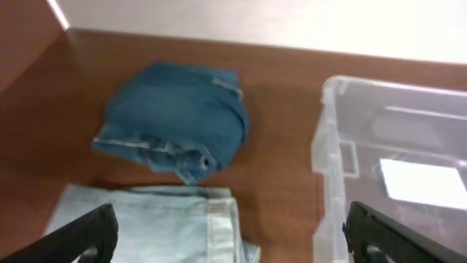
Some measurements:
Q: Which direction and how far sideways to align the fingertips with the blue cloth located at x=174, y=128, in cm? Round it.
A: Left: 9 cm
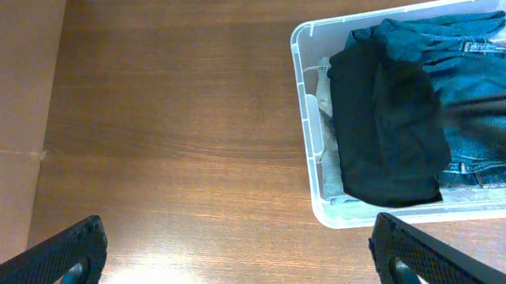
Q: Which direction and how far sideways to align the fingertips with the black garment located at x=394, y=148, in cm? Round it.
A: Right: 20 cm
